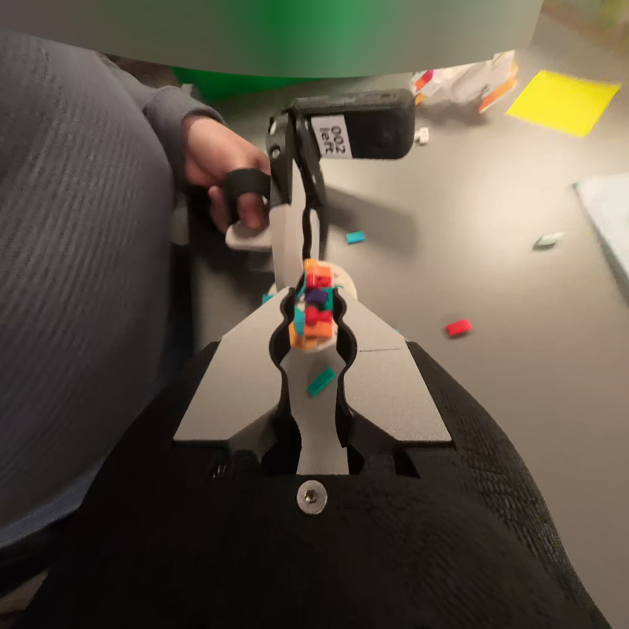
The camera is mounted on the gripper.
what depth is pixel 245,444 at
A. 16mm
B. 65mm
C. 32mm
B
What's the camera depth reading for pixel 251,294?
A. 29mm
B. 242mm
C. 59mm
D. 119mm
B
Who's farther from the camera here, pixel 127,388 or pixel 564,278?
A. pixel 127,388
B. pixel 564,278
B
For this photo, is pixel 85,459 or pixel 339,625 closer to the camera?
A. pixel 339,625
B. pixel 85,459
A
Depth reading at pixel 87,397?
A. 237mm
B. 140mm
B
What's the as-the-crow-flies distance from pixel 339,625 to pixel 87,397?
A. 79mm
B. 113mm
C. 161mm
C
